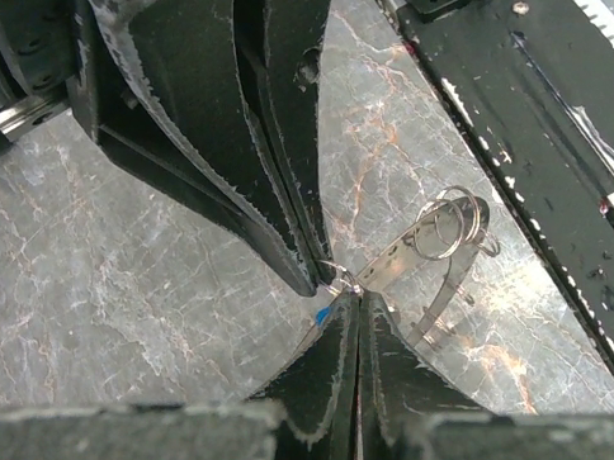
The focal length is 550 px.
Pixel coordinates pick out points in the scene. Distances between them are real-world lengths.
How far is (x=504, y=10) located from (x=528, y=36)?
0.030 m

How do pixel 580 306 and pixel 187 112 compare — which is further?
pixel 580 306

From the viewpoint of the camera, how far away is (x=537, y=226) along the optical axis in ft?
1.064

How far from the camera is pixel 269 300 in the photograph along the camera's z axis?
358 mm

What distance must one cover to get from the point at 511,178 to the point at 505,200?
17mm

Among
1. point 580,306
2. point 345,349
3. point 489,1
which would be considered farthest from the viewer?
point 489,1

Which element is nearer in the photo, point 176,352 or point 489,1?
point 176,352

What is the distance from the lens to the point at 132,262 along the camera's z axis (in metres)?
0.401

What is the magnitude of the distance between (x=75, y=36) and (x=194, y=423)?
90 millimetres

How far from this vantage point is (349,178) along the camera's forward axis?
0.377 meters

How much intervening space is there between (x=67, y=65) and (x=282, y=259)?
0.076 metres

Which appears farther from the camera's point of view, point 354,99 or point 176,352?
point 354,99

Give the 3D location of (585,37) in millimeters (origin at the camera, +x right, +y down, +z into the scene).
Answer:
(193, -134, 362)

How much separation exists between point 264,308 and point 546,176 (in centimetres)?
19.9

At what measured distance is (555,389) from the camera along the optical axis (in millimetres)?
288

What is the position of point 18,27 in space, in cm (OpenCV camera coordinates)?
(-4.6, -3.2, 9.3)

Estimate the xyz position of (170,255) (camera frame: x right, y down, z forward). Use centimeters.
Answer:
(-9.3, 1.8, 39.4)

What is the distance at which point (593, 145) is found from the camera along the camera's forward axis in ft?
1.097

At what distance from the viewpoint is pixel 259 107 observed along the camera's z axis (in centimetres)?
12.6

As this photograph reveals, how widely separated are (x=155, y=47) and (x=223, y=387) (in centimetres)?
28.5

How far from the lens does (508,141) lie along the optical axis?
0.352 m

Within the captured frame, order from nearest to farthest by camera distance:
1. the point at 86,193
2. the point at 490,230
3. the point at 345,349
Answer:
the point at 345,349 < the point at 490,230 < the point at 86,193

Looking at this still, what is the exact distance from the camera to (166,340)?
1.211 feet
